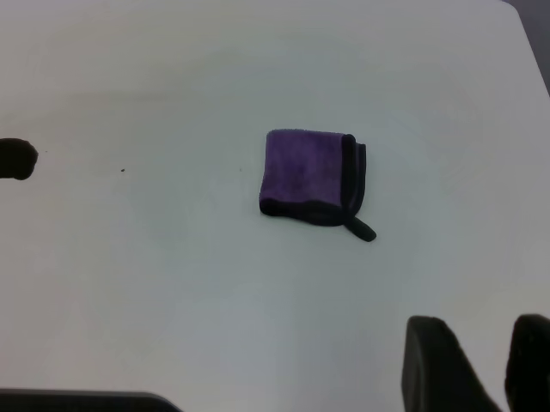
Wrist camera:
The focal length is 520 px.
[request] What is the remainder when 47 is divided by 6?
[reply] Five
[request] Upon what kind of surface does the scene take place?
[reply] A smooth, pale surface
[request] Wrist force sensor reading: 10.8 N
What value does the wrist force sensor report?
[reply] 10.8 N
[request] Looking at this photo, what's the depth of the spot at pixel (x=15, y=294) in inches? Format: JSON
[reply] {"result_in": 20.1}
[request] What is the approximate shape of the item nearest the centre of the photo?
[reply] It is roughly square, with a short strip protruding from one corner.
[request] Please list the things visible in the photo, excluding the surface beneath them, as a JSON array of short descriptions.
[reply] ["folded purple cloth with black edging", "black gripper fingers", "dark rounded object at the left edge", "dark object at the bottom-left edge"]
